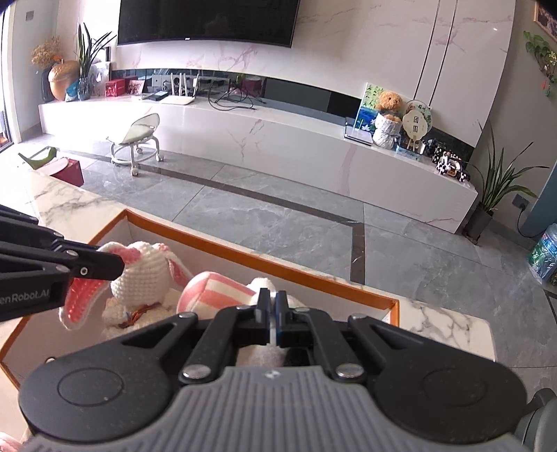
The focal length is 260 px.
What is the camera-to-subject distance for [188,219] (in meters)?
1.025

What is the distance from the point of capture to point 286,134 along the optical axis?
1.217m

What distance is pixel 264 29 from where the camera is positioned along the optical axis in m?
1.005

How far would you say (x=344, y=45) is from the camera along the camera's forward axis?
3.466 feet

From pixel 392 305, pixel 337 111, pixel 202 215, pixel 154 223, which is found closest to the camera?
pixel 392 305

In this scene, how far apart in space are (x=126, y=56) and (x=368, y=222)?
6.338ft

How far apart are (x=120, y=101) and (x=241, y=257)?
168.2 cm

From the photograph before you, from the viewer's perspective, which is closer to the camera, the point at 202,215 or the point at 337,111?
the point at 202,215

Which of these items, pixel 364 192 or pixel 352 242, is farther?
pixel 364 192

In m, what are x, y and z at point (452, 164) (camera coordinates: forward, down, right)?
(1.126, -0.376, 0.958)

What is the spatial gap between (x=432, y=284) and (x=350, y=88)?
1.064 m

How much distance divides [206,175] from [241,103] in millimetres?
481

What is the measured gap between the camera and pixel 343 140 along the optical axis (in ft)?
3.816

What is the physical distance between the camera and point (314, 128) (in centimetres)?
121.6

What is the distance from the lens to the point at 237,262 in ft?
0.784

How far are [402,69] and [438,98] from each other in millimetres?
255

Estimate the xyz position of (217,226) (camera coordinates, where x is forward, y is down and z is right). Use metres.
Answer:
(1.019, -0.029, -0.227)

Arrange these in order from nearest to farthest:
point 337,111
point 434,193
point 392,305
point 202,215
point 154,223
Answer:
point 392,305 < point 154,223 < point 202,215 < point 434,193 < point 337,111

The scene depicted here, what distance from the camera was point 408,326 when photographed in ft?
1.059

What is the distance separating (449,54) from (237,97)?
1.259 meters

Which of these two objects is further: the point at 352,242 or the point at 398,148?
the point at 398,148

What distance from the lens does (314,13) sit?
97.4cm

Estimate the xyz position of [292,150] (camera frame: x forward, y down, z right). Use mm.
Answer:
(1261, -422, 91)
